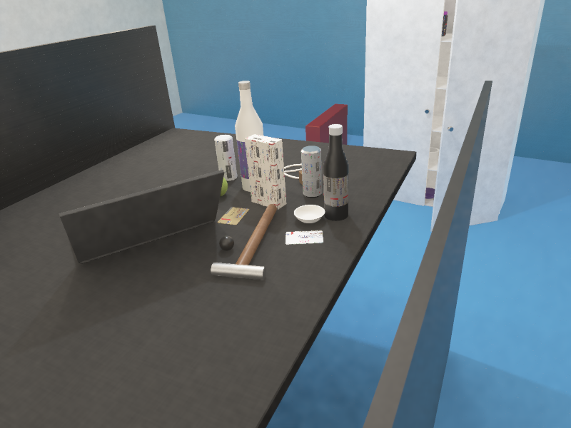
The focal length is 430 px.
| the laptop at 142,216 ↔ the box at 265,170 distance | 1.1 ft |
| the bowl at 309,213 behind the laptop at 142,216 (depth) | 0.6 ft |
| the box at 265,170 depth | 3.6 ft |
| range delta the surface at 519,27 minus the hammer at 248,253 | 3.8 ft |
| Euclidean distance the hammer at 248,253 to the bowl at 309,213 | 0.8 ft |
| the surface at 185,168 depth (from camera) | 4.7 ft |
